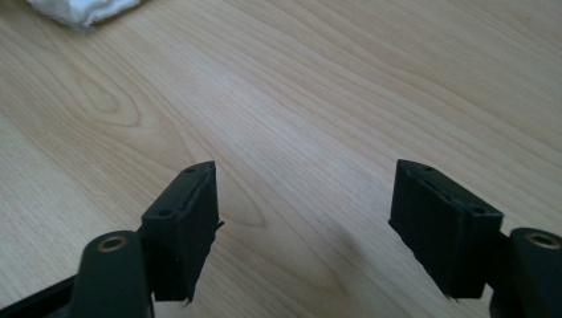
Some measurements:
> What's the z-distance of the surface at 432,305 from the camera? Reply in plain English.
It's 11.2 centimeters away.
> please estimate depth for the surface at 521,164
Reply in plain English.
14.8 centimeters or so.
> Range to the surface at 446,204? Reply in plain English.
I'd say 7.0 centimeters.
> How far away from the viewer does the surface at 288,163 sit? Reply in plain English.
The depth is 13.5 centimeters.
